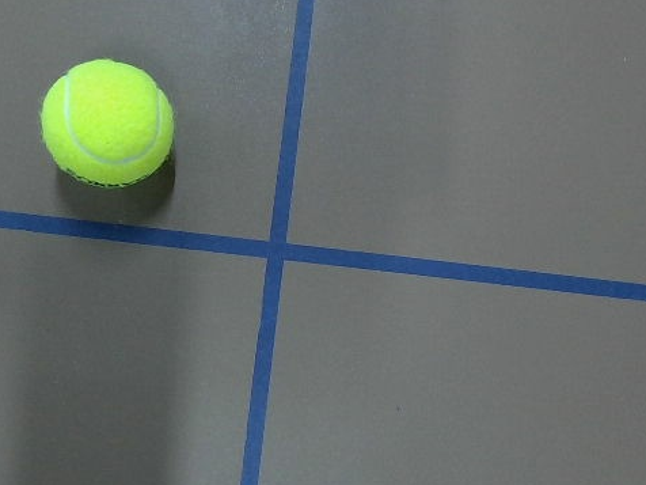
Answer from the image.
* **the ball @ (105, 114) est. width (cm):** 7
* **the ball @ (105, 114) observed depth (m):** 0.31
